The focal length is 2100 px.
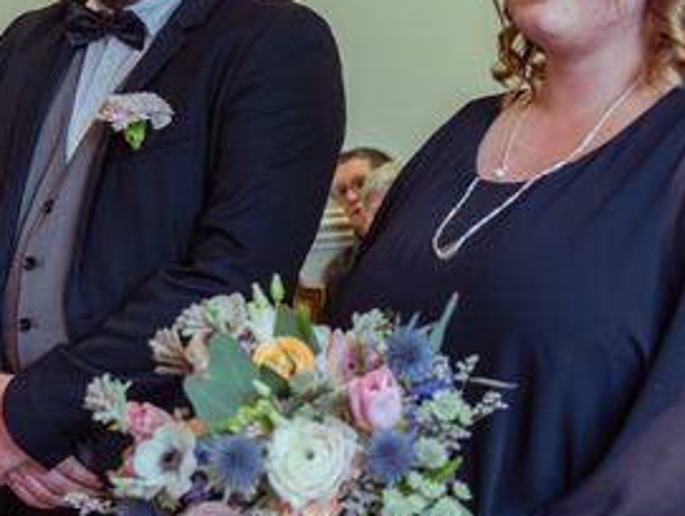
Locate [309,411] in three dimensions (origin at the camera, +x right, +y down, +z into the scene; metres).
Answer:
(-0.03, 0.12, 1.65)

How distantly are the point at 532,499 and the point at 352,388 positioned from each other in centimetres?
41

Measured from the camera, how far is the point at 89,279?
2.70 m

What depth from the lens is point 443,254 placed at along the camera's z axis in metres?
2.07

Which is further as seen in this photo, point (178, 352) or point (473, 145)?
point (473, 145)

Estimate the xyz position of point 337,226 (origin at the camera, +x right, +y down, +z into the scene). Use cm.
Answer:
(-2, -10, 691)

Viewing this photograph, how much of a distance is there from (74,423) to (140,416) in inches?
36.3

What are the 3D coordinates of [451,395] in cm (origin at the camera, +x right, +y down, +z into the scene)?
(9, 11, 167)

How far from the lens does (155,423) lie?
5.52 ft

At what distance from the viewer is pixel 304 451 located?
160 cm

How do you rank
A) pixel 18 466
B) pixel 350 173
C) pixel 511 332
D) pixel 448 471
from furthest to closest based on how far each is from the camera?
1. pixel 350 173
2. pixel 18 466
3. pixel 511 332
4. pixel 448 471

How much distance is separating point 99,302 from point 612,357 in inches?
36.6

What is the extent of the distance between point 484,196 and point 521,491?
310 mm

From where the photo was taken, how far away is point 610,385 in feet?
6.45

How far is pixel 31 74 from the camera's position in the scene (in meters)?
2.85

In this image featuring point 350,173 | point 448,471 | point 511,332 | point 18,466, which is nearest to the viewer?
point 448,471

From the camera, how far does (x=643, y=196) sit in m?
1.99

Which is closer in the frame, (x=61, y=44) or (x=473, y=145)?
(x=473, y=145)

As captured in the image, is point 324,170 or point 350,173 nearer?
point 324,170

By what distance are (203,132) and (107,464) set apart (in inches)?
17.3

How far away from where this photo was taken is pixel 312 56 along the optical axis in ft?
9.06

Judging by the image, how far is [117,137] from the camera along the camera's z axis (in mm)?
2713

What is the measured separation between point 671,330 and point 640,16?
339mm
